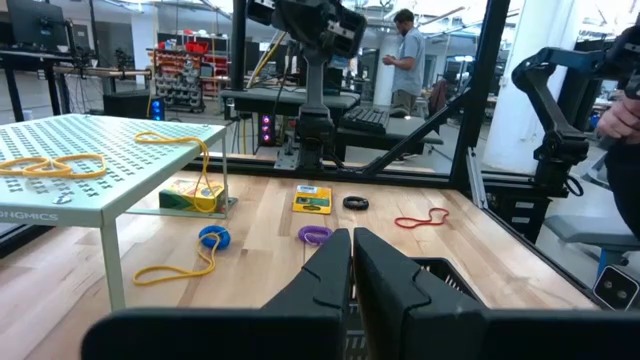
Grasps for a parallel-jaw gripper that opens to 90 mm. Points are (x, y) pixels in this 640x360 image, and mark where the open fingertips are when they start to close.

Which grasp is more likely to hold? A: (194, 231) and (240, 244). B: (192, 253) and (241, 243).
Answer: A

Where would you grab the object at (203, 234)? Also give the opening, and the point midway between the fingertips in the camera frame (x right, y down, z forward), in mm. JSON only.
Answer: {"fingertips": [[191, 240], [236, 237]], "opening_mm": 62, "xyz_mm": [-158, 81, 470]}

